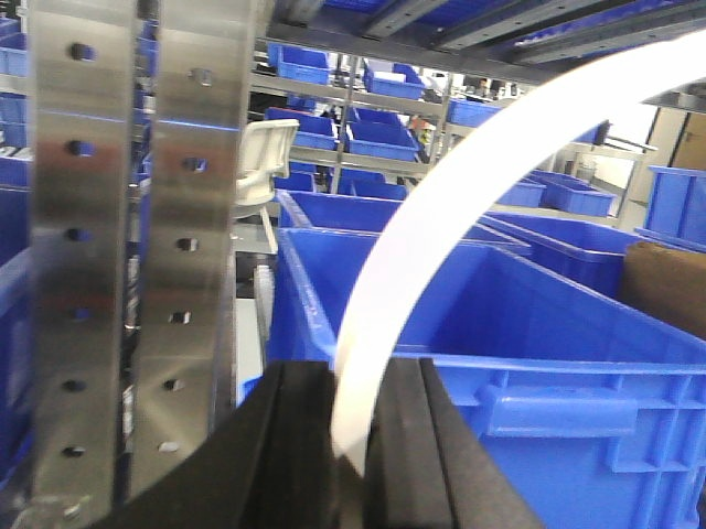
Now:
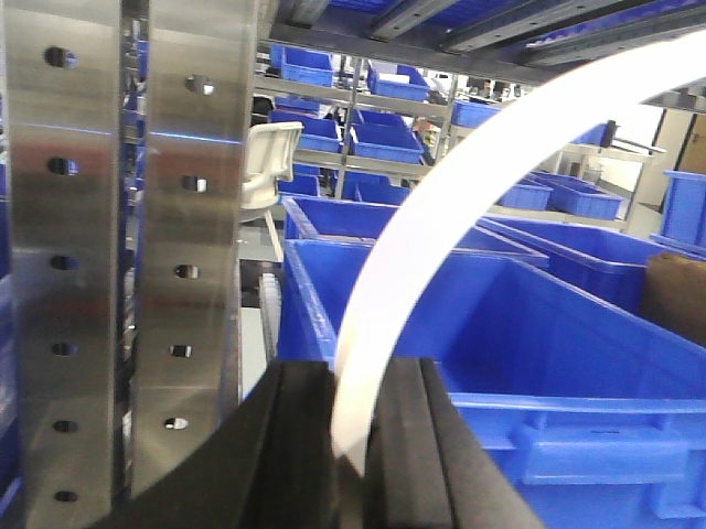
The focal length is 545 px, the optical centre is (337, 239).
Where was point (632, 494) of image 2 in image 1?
[590, 450]
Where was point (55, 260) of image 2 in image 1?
[73, 231]
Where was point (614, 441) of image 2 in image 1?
[570, 398]
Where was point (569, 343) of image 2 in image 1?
[546, 324]
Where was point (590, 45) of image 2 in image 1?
[574, 44]
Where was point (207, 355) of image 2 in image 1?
[207, 319]
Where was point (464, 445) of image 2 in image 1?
on the gripper
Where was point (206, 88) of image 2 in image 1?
[207, 80]
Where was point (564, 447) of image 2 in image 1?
[524, 402]
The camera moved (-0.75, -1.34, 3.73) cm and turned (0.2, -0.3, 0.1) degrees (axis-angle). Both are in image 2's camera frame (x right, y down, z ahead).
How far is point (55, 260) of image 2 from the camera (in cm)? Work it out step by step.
In image 1: (73, 231)
Lens distortion: small
With the camera's turn undone = (73, 231) rotated by (-0.2, 0.3, -0.1) degrees = (77, 233)
Disparity in y = 233 - 260 = -27 px
Pixels from centre = 233 - 239 = -6 px
Depth = (focal length * move down - pixels from centre * move ahead) / disparity = (545 * (-1.34) - (-6) * 3.73) / (-27) = (-730.3 - (-22.38)) / (-27) = -707.92 / (-27) = 26.2 cm
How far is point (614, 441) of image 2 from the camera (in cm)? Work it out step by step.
In image 1: (570, 398)
Lens distortion: small
With the camera's turn undone = (570, 398) rotated by (-0.2, 0.3, -0.1) degrees = (574, 400)
Disparity in y = 400 - 441 = -41 px
Pixels from centre = 400 - 239 = 161 px
Depth = (focal length * move down - pixels from centre * move ahead) / disparity = (545 * (-1.34) - 161 * 3.73) / (-41) = (-730.3 - 600.53) / (-41) = -1330.83 / (-41) = 32.5 cm
